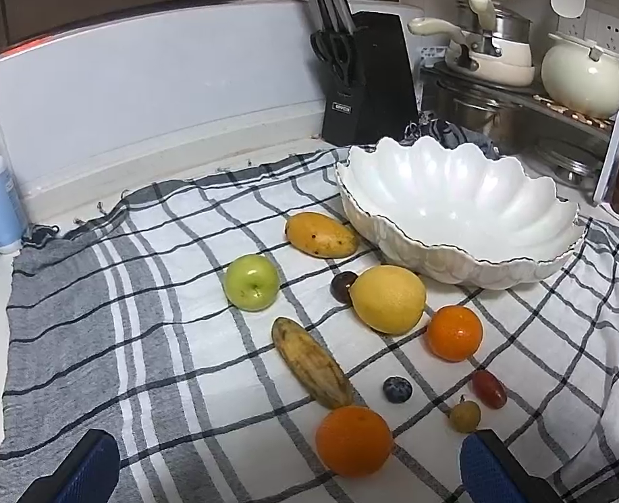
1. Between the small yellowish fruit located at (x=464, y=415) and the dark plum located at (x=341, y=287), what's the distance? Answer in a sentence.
As the crow flies, the small yellowish fruit located at (x=464, y=415) to the dark plum located at (x=341, y=287) is 15.7 cm.
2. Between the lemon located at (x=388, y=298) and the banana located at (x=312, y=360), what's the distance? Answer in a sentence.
As the crow flies, the lemon located at (x=388, y=298) to the banana located at (x=312, y=360) is 7.8 cm.
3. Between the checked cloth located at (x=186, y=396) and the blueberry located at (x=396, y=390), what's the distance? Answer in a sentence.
As the crow flies, the checked cloth located at (x=186, y=396) to the blueberry located at (x=396, y=390) is 15.5 cm.
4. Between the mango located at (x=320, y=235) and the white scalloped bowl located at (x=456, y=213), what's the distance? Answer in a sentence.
As the crow flies, the mango located at (x=320, y=235) to the white scalloped bowl located at (x=456, y=213) is 20.2 cm.
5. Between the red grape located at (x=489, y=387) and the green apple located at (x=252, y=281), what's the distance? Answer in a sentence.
As the crow flies, the red grape located at (x=489, y=387) to the green apple located at (x=252, y=281) is 20.8 cm.
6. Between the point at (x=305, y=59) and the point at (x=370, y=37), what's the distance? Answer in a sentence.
As the crow flies, the point at (x=305, y=59) to the point at (x=370, y=37) is 13.7 cm.
